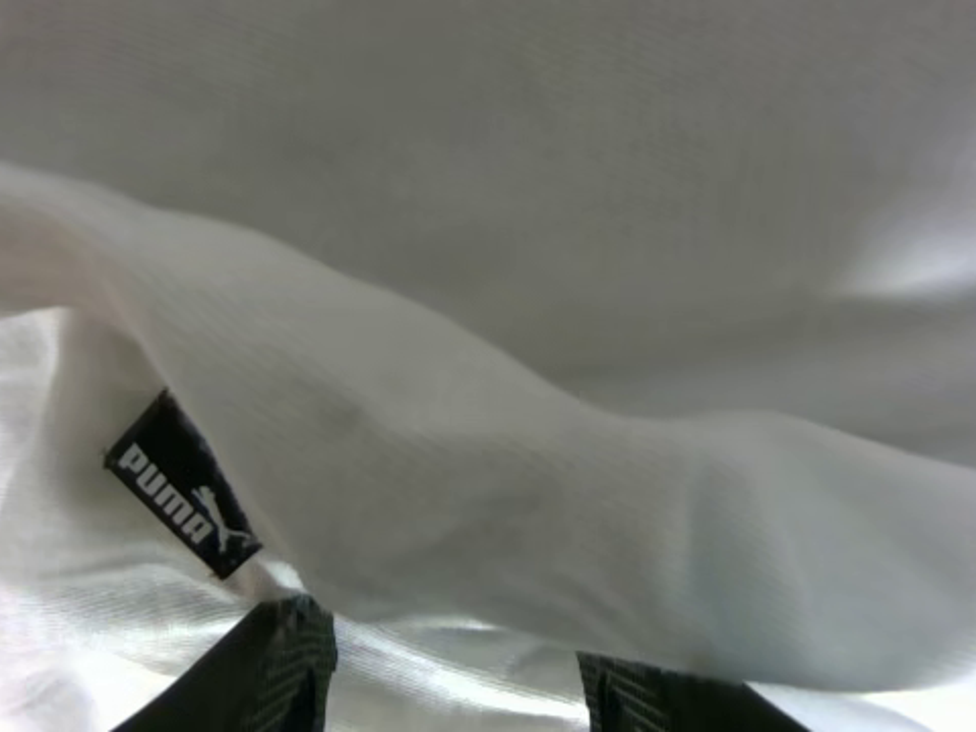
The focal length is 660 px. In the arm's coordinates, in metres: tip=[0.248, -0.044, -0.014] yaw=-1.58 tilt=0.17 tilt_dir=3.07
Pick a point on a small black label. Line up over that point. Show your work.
Small black label: at (157, 458)
Going straight down, the gripper lands at: (448, 601)
Gap right in the image ≈ -0.034 m
Gap up in the image ≈ 0.029 m
Image right, in the arm's axes = (cos(yaw), sin(yaw)) = (cos(-1.58), sin(-1.58)) = (-0.009, -1.000)
Image up, in the arm's axes = (-sin(yaw), cos(yaw)) = (1.000, -0.009)
Move = gap right × image right + gap up × image up = -0.034 × (-0.009, -1.000) + 0.029 × (1.000, -0.009) = (0.029, 0.034) m
Goal = tip + move = (0.248, -0.044) + (0.029, 0.034) = (0.277, -0.010) m
Length of the move = √(0.029² + 0.034²) = 0.045 m
Already lined up (within 0.02 m)? 0.045 ≥ 0.02, so no
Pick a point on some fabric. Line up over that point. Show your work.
Fabric: at (637, 216)
Going straight down, the gripper lands at: (448, 601)
Gap right in the image ≈ 0.019 m
Gap up in the image ≈ 0.056 m
Image right, in the arm's axes = (cos(yaw), sin(yaw)) = (cos(-1.58), sin(-1.58)) = (-0.009, -1.000)
Image up, in the arm's axes = (-sin(yaw), cos(yaw)) = (1.000, -0.009)
Move = gap right × image right + gap up × image up = 0.019 × (-0.009, -1.000) + 0.056 × (1.000, -0.009) = (0.056, -0.020) m
Goal = tip + move = (0.248, -0.044) + (0.056, -0.020) = (0.304, -0.064) m
Length of the move = √(0.056² + (-0.020)²) = 0.059 m
Already lined up (within 0.02 m)? 0.059 ≥ 0.02, so no
